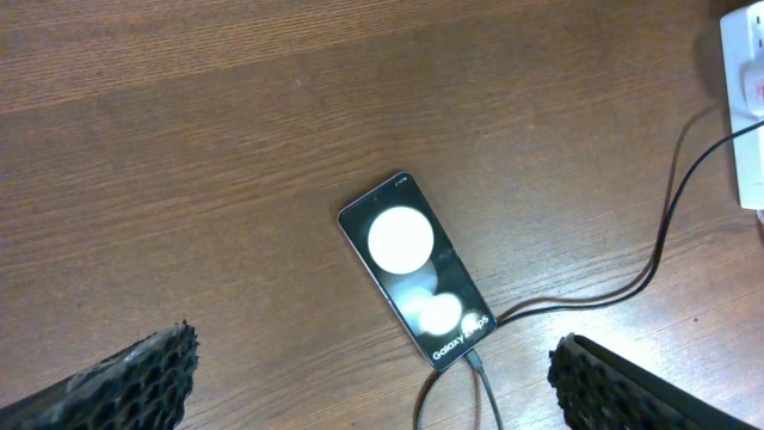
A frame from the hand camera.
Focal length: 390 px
| width (the phone) (cm) | 7 |
| the phone overall length (cm) | 16 |
| depth reading for the power strip (cm) | 38 |
| depth reading for the phone (cm) | 31 |
